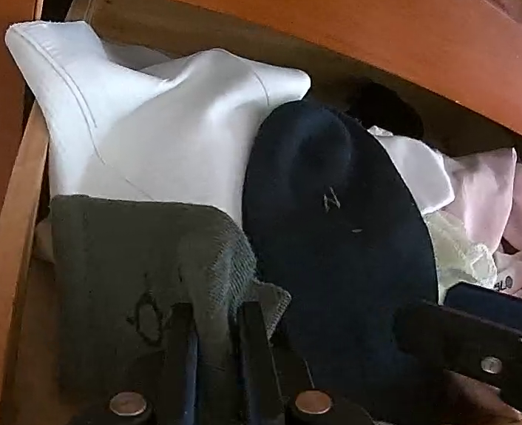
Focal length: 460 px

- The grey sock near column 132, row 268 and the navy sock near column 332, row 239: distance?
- Approximately 9.3 centimeters
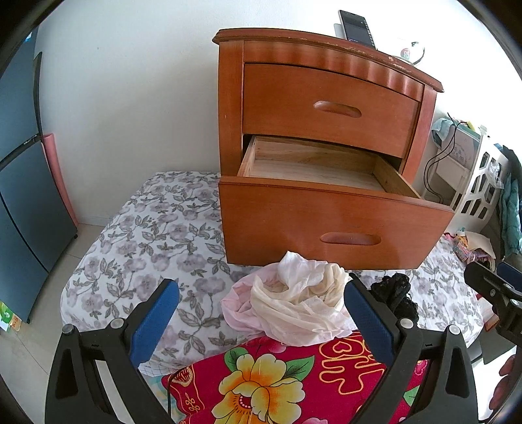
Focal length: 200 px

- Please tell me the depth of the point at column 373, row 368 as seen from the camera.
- Approximately 13.6 centimeters
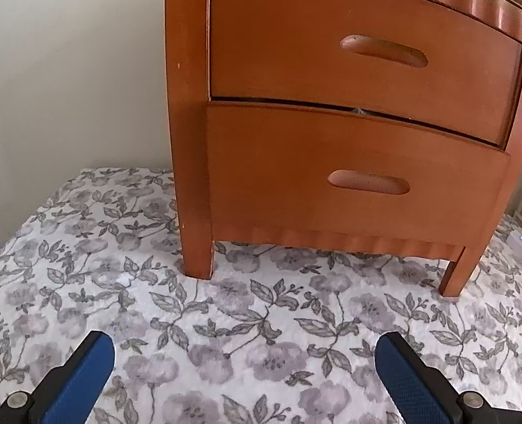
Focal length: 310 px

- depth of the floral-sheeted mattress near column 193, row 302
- Approximately 41.8 centimeters
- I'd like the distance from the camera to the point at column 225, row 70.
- Approximately 30.7 centimeters
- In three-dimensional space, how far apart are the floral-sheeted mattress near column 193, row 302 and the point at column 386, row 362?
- Approximately 35.7 centimeters
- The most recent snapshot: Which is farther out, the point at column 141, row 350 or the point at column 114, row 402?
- The point at column 141, row 350
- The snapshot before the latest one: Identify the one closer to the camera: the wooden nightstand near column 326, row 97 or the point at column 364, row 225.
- The point at column 364, row 225
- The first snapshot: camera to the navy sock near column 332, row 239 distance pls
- Approximately 18.3 centimeters
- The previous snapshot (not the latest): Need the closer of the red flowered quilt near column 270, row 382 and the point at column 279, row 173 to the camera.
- The red flowered quilt near column 270, row 382
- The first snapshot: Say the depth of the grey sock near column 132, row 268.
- Approximately 11.5 centimeters
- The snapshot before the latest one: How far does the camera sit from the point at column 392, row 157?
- Approximately 41.1 centimeters
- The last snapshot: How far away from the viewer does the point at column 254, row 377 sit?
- Approximately 32.7 centimeters
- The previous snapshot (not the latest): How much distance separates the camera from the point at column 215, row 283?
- Approximately 41.6 centimeters
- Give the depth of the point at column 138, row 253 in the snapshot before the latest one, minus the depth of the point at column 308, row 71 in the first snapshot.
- 12.0 centimeters
